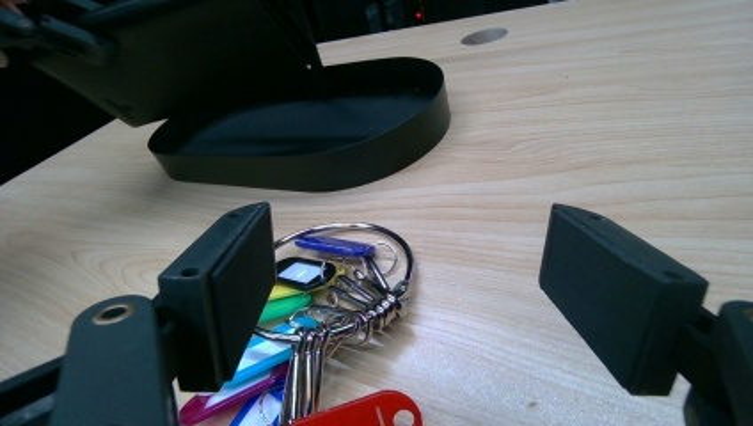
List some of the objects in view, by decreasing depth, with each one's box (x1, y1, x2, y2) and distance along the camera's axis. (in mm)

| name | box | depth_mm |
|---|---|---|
| black oval tray | [149, 59, 449, 192] | 321 |
| key ring with keys | [256, 222, 414, 424] | 163 |

